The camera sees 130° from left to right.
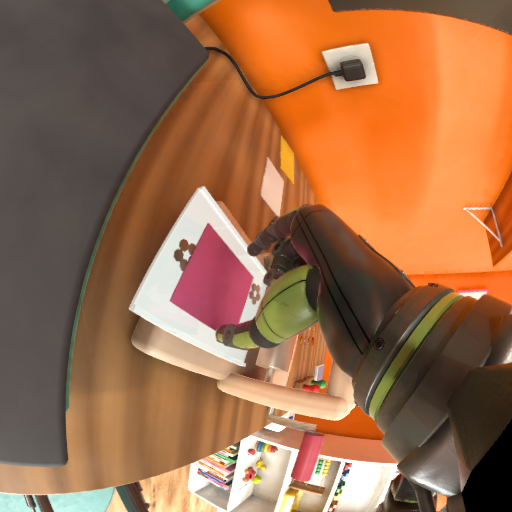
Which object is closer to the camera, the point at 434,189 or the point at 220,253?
the point at 220,253

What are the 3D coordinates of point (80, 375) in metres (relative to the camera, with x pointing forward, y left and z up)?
(0.114, 0.129, -0.088)

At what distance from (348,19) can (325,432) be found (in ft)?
5.582

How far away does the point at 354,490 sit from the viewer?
731 millimetres

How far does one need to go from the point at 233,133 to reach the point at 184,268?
0.757ft

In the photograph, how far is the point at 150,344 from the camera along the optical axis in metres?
0.143

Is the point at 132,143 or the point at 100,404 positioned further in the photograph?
the point at 100,404

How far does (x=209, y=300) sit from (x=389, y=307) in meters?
0.149

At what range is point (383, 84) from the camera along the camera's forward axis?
28.3cm

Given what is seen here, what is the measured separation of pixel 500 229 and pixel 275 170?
74.2 centimetres

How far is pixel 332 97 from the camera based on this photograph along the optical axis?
1.135 ft

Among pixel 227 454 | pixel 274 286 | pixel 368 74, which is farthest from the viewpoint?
pixel 227 454

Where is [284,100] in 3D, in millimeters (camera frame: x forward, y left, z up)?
(377, -58, 314)

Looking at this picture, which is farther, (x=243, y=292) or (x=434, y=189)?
(x=434, y=189)

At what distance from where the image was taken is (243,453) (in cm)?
94.2

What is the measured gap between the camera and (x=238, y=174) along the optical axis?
30.5 centimetres

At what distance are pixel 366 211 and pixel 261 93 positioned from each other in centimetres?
51.3

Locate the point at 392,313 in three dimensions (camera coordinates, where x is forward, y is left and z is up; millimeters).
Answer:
(63, -45, -19)

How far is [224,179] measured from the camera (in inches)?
10.91

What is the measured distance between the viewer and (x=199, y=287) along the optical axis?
17.7 centimetres

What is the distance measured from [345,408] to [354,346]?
0.135 meters

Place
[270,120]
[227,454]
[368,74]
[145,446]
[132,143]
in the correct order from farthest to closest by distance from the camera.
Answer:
[227,454] > [270,120] > [368,74] > [145,446] > [132,143]

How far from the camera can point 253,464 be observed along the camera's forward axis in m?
1.023
